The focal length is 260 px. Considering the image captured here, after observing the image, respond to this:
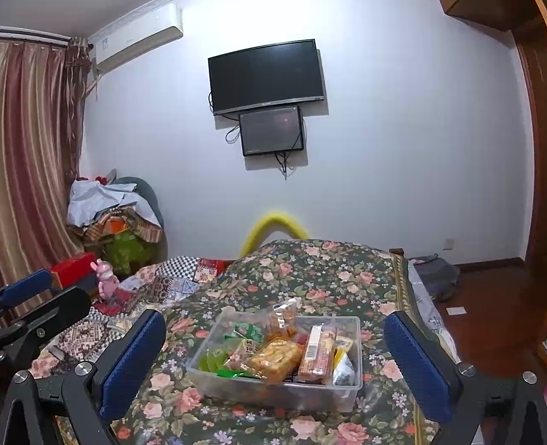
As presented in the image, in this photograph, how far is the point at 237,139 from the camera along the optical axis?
1.689 metres

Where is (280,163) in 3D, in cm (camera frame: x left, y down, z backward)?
(-4.2, -38.6, -168.4)

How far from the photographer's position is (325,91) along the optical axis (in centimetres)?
150.5

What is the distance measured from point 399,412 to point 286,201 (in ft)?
5.027

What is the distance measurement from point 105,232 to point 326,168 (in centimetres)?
151.8

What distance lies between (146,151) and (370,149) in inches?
64.01

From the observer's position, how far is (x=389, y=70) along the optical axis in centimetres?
138.6

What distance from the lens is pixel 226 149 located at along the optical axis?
171.8 cm

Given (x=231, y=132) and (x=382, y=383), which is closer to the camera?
(x=382, y=383)

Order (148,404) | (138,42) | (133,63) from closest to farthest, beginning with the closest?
(148,404) → (138,42) → (133,63)

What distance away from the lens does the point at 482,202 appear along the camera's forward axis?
1.484 metres

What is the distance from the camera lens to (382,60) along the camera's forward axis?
1.375 meters

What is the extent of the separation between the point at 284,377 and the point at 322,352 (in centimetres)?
6.5

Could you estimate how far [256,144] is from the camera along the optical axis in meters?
1.600

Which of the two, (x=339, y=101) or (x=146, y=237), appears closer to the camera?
(x=339, y=101)

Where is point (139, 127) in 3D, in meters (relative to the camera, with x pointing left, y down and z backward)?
(1.046, -0.762, -1.769)

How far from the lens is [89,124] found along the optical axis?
1831mm

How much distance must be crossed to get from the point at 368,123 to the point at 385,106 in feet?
0.561

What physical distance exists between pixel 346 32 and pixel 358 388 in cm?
187.7

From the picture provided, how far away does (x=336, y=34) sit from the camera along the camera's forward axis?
4.509ft

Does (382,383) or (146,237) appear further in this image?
(146,237)

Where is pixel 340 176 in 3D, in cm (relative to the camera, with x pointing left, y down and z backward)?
(-43.5, -30.1, -164.3)

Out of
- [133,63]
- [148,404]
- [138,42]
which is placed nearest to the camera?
[148,404]
